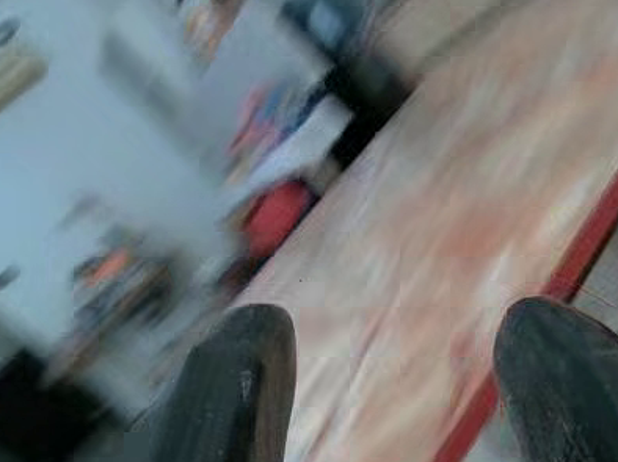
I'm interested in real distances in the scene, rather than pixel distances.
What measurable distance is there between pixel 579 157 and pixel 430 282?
0.518 feet

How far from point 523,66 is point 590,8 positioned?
12.5 centimetres

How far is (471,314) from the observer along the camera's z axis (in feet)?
1.36

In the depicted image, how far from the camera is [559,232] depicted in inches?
16.72

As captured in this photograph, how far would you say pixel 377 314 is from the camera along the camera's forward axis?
548mm

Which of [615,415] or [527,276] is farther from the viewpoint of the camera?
[527,276]

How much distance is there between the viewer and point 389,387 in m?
0.42

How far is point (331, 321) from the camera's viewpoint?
2.045 feet

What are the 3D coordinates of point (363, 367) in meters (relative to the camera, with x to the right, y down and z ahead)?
(0.042, 0.105, 0.480)

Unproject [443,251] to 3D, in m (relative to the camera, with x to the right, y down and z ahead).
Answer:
(0.120, 0.018, 0.560)

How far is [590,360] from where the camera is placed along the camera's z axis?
0.07m

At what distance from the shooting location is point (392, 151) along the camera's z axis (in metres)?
1.15

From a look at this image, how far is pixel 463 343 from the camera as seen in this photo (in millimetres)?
396

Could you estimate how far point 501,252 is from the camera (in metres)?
0.47

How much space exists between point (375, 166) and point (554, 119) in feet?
1.72

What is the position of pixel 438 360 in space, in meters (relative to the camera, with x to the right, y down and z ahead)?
(0.083, 0.083, 0.399)

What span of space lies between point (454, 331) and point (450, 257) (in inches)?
4.93

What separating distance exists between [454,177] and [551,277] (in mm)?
352

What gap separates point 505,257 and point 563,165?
12.1cm
